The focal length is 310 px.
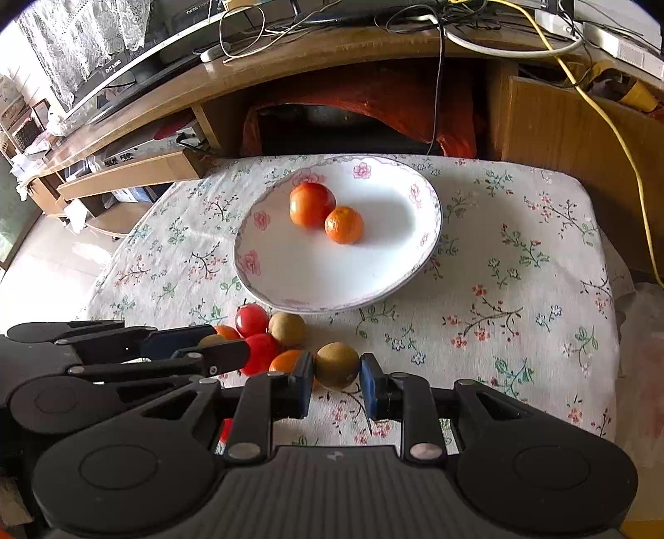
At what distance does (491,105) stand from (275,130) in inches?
13.18

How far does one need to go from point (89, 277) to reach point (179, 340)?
1.606 meters

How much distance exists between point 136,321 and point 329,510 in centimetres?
33.2

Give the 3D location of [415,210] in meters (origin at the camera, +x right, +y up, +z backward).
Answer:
(0.072, 0.069, -0.262)

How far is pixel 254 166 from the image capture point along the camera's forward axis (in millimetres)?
404

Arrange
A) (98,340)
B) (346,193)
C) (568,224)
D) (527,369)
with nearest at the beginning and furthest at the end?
(98,340) < (527,369) < (568,224) < (346,193)

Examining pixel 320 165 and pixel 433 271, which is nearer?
pixel 433 271

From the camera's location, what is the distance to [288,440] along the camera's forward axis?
0.654 feet

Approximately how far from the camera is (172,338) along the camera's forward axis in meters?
0.170

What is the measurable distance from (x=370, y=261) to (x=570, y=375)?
0.600ft

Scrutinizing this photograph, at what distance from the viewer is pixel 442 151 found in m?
0.380

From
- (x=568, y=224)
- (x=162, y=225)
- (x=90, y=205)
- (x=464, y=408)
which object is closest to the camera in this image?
(x=464, y=408)

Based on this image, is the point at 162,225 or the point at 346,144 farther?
the point at 346,144

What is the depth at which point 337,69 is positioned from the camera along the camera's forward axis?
39.0 centimetres

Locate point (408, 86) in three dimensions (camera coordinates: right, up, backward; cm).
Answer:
(10.8, 29.3, -37.0)

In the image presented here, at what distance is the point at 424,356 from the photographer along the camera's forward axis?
20.7 centimetres

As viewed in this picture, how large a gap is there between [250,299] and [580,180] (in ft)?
1.249

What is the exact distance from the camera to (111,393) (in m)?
0.086

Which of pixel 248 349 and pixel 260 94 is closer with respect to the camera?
pixel 248 349

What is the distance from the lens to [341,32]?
30.2cm

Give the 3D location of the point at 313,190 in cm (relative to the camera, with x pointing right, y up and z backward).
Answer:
(-1.9, 8.9, -27.0)

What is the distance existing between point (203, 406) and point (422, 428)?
55 millimetres

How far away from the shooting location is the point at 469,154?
36.8cm
